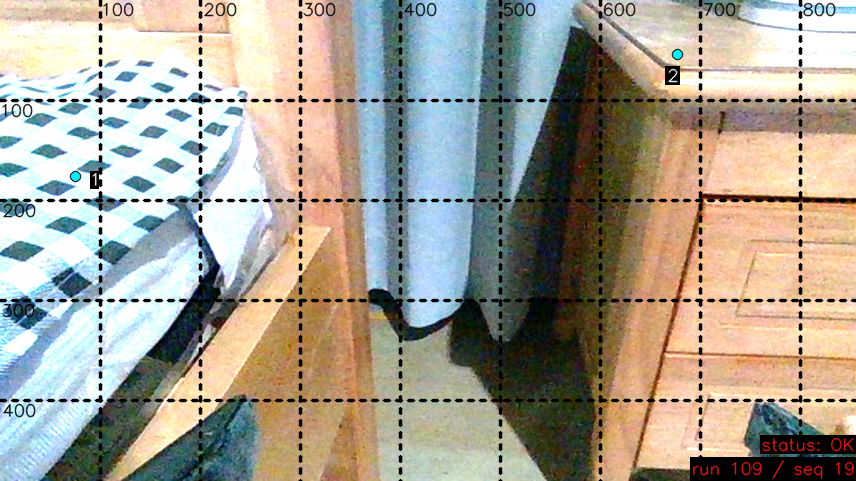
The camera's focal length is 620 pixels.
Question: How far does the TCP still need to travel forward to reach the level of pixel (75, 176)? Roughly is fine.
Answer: approx. 166mm

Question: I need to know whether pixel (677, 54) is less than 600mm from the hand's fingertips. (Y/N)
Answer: Y

